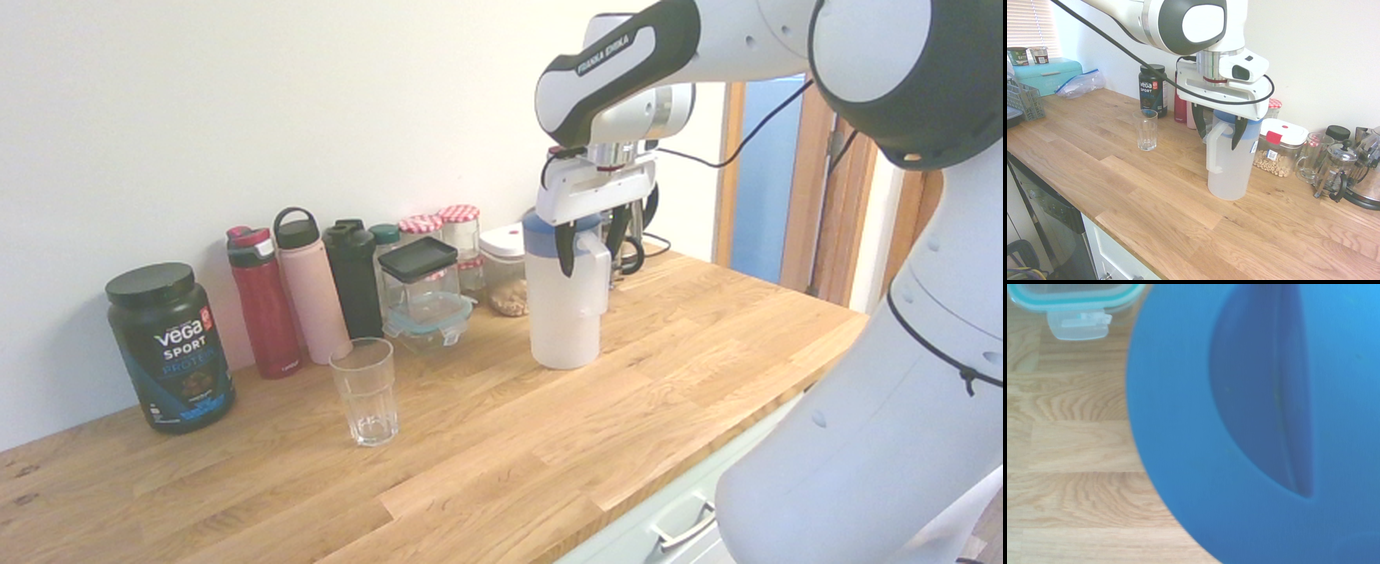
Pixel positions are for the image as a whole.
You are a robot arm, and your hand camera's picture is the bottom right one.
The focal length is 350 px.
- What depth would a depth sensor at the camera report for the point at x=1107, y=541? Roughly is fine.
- 0.33 meters.
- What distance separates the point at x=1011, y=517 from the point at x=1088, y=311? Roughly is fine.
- 0.20 meters.
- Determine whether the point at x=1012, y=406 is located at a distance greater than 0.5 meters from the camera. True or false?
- False.
